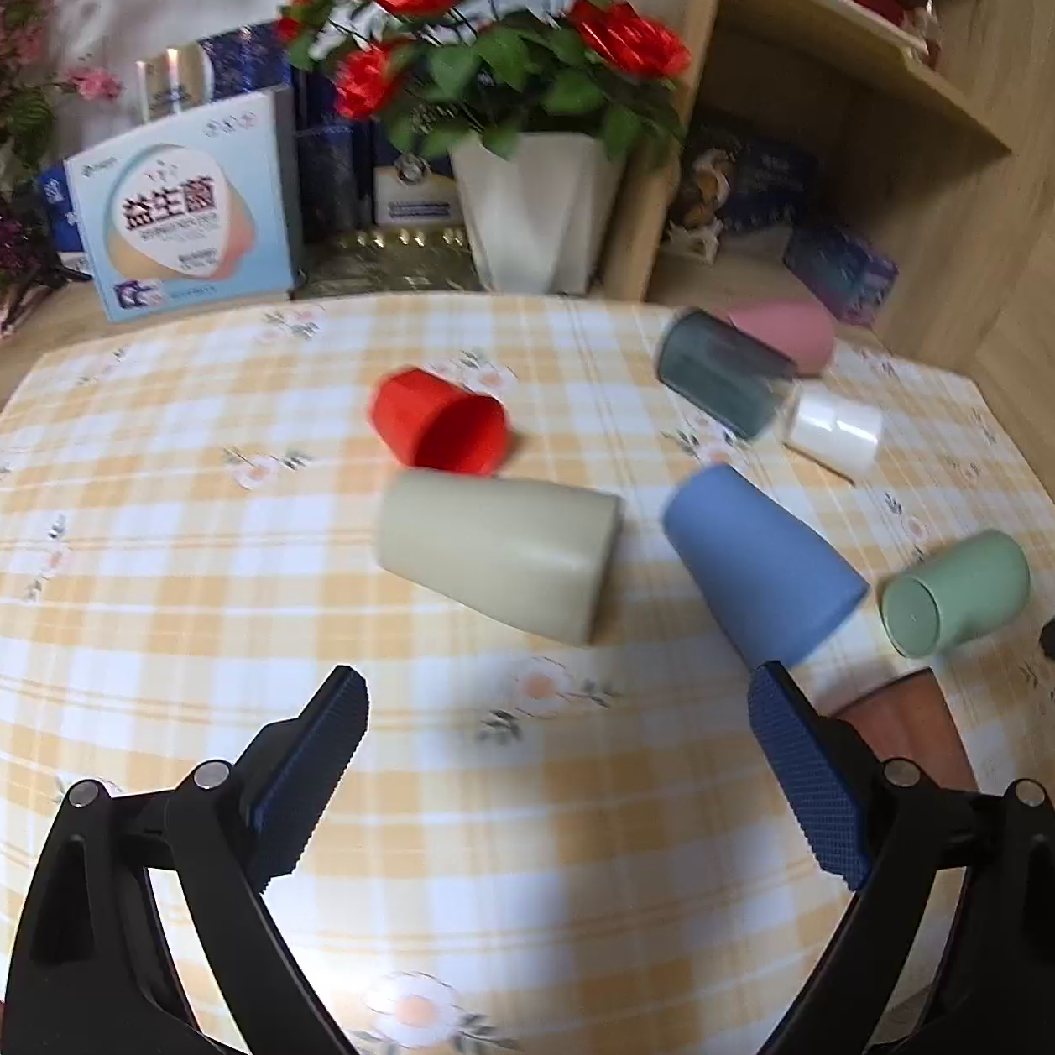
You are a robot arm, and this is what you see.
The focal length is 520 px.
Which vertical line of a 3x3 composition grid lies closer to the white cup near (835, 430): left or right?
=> right
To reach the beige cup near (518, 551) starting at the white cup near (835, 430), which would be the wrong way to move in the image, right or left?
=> right
